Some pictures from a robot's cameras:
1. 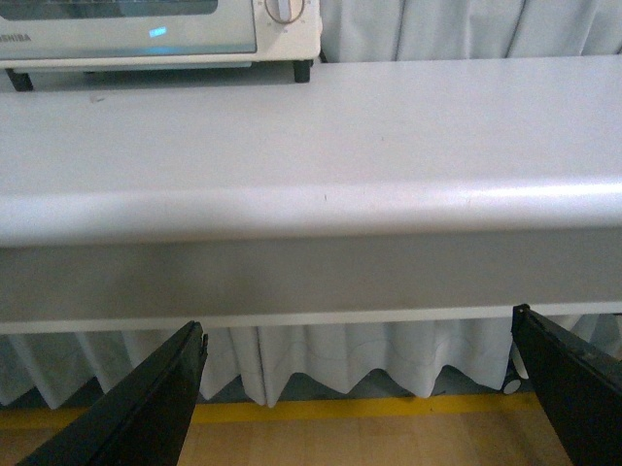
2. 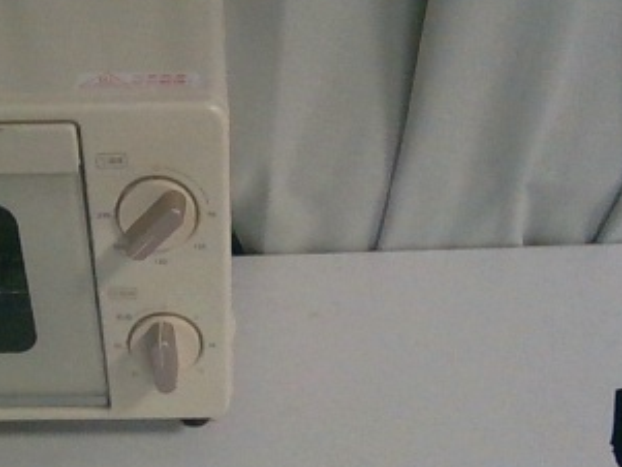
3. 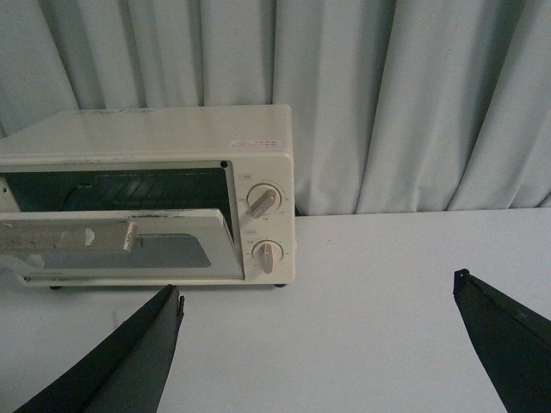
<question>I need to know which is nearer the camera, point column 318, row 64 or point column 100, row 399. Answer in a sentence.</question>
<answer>Comparing how far point column 318, row 64 and point column 100, row 399 are from the camera, the nearer is point column 100, row 399.</answer>
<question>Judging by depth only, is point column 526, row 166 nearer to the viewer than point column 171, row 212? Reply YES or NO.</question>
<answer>NO</answer>
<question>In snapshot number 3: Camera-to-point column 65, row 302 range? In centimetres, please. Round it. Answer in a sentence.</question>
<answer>Seen from the camera, point column 65, row 302 lies at a depth of 43 cm.</answer>
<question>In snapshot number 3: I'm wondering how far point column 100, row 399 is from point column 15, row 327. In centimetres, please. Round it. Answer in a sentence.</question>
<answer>As the crow flies, point column 15, row 327 to point column 100, row 399 is 45 cm.</answer>
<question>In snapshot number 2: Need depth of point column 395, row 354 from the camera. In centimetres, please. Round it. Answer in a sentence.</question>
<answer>Point column 395, row 354 sits 52 cm from the camera.</answer>
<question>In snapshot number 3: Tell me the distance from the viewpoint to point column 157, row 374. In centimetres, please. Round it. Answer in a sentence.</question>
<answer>The camera sees point column 157, row 374 at a depth of 9 cm.</answer>
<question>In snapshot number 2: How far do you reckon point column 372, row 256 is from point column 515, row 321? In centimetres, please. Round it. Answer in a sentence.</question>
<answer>The estimated distance from point column 515, row 321 to point column 372, row 256 is 11 cm.</answer>
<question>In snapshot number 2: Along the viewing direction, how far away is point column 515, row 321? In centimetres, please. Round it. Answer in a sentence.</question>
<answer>The range from the camera to point column 515, row 321 is 56 cm.</answer>
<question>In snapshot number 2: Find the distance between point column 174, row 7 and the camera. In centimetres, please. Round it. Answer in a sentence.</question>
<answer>Judging by eye, point column 174, row 7 is 47 cm from the camera.</answer>
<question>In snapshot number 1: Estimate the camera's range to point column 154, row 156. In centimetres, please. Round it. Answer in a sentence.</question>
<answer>Measured from the camera, point column 154, row 156 is 27 cm away.</answer>
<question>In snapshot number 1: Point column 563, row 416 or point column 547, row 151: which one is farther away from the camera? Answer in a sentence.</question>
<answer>Between point column 563, row 416 and point column 547, row 151, the greater distance from the camera belongs to point column 547, row 151.</answer>
